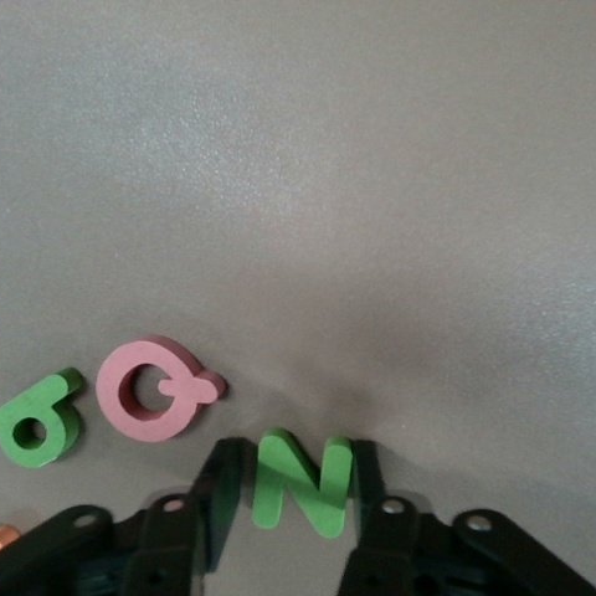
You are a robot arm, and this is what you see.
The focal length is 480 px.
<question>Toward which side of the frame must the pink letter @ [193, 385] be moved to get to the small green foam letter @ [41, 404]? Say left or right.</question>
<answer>Left.</answer>
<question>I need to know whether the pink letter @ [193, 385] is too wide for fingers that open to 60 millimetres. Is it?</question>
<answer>No.</answer>
